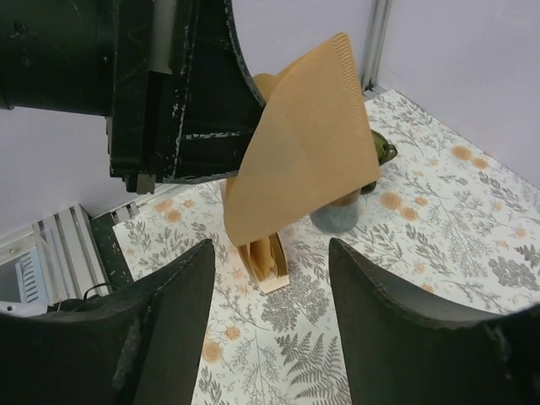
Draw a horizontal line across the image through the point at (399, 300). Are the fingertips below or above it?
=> Above.
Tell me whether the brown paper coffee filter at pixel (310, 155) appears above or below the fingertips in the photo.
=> Above.
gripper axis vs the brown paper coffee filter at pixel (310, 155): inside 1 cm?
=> No.
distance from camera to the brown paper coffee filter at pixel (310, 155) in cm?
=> 19.1 cm.
